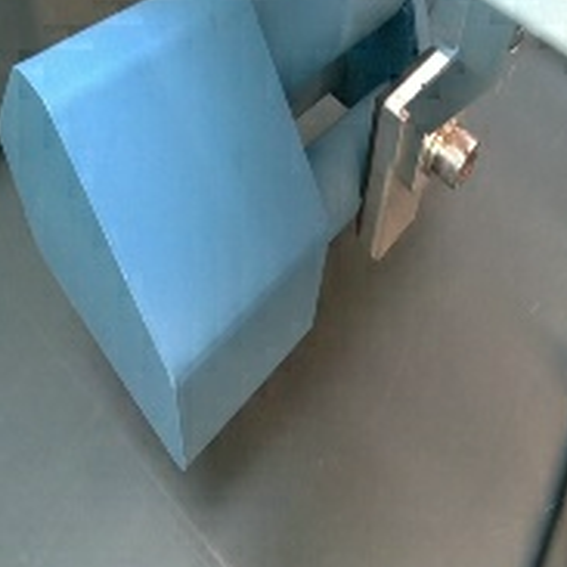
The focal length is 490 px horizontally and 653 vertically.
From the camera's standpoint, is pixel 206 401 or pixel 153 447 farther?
pixel 153 447

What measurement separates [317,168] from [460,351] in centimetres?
7.1

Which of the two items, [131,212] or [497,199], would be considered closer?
[131,212]

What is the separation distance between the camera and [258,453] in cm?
14.6

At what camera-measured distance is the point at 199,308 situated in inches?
3.88

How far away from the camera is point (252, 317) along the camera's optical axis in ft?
0.348

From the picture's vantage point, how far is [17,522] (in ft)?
0.439

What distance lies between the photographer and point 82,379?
5.98 inches

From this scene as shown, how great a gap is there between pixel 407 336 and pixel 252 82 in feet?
0.291

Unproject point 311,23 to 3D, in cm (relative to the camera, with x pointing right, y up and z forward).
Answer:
(0.8, 5.2, 12.8)

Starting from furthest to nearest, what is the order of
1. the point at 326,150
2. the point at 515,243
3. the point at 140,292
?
the point at 515,243, the point at 326,150, the point at 140,292

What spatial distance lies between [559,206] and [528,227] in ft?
0.059

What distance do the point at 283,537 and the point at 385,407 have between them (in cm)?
4.3

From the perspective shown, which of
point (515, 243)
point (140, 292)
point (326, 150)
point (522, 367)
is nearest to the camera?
point (140, 292)

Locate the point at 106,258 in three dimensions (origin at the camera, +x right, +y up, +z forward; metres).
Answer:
(-0.035, 0.004, 0.096)

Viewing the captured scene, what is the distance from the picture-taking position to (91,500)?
0.450 feet

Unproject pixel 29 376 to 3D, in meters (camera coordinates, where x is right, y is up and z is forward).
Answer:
(-0.079, -0.022, 0.151)

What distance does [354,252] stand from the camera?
17.9cm

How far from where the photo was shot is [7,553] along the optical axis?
0.130 metres

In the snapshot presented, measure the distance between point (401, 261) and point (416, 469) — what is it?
0.057m

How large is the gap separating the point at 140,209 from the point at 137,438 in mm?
70

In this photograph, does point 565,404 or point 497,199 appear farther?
point 497,199

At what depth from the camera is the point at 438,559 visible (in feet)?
0.446
